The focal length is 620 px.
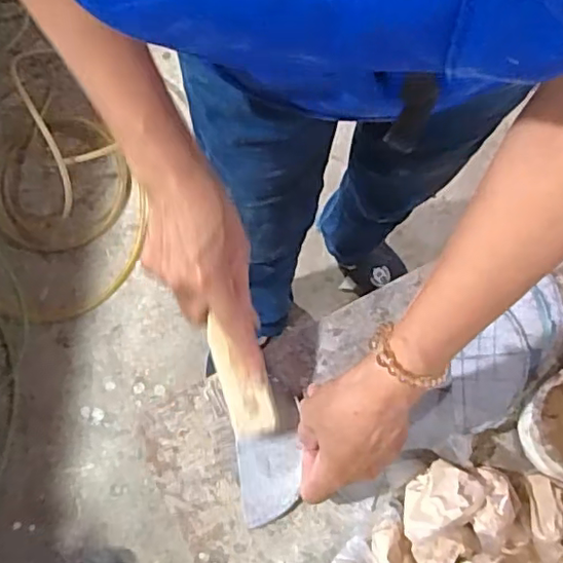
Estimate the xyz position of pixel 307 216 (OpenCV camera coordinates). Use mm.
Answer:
(36, -79, 788)

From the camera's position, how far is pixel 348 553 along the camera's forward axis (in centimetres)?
43.9

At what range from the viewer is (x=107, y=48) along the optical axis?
0.399 meters

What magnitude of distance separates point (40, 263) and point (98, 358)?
21.4 centimetres

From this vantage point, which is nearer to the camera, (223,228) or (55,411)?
(223,228)

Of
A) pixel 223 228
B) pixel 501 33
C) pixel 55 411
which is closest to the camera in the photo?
pixel 501 33

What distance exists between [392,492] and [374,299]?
0.152 m

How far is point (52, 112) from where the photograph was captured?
127.8cm

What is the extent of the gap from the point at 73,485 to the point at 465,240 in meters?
0.995

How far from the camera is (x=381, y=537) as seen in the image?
43.7 cm

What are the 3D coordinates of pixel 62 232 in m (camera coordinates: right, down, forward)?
(-0.410, -0.087, 1.231)

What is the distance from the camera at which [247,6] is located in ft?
0.754

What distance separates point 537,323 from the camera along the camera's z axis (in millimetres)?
469

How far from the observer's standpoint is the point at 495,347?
0.469 metres

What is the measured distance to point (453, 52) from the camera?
0.222 meters

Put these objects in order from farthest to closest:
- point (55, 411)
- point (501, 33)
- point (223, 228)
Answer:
1. point (55, 411)
2. point (223, 228)
3. point (501, 33)

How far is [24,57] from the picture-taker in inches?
51.40

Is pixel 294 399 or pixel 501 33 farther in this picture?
pixel 294 399

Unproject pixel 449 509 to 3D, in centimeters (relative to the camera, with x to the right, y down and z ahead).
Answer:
(11.9, 16.1, 41.9)

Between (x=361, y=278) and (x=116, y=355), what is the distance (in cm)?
47.2

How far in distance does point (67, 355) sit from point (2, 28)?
2.270ft
